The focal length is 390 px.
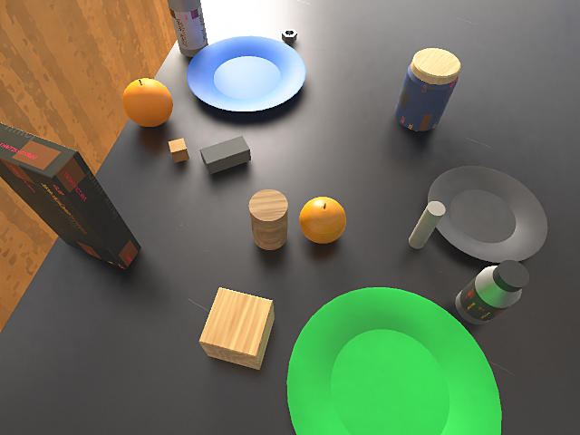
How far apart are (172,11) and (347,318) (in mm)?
578

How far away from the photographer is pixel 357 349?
1.429 ft

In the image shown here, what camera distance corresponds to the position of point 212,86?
2.198 ft

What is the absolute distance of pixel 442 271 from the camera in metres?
0.493

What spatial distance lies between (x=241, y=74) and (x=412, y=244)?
424 millimetres

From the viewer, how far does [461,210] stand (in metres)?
0.539

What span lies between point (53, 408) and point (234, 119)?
45.7cm

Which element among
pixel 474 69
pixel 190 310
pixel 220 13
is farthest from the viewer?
pixel 220 13

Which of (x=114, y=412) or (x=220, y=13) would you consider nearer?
(x=114, y=412)

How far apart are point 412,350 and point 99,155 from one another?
100.7 centimetres

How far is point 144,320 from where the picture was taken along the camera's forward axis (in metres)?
0.454

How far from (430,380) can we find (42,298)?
0.460m

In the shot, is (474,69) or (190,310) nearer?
(190,310)

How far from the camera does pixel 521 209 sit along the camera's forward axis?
1.756ft

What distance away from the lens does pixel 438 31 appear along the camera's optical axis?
0.779m

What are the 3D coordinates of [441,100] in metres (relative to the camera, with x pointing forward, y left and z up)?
(0.570, -0.224, 0.173)

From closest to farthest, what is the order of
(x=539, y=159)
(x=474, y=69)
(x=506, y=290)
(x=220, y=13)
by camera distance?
(x=506, y=290) → (x=539, y=159) → (x=474, y=69) → (x=220, y=13)

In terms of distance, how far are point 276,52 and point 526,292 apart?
56.2 centimetres

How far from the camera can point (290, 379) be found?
40.6 cm

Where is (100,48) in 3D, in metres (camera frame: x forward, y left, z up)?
(1.025, 0.503, 0.448)

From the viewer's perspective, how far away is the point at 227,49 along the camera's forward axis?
719mm

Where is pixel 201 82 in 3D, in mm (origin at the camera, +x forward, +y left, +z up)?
(667, 152, 232)
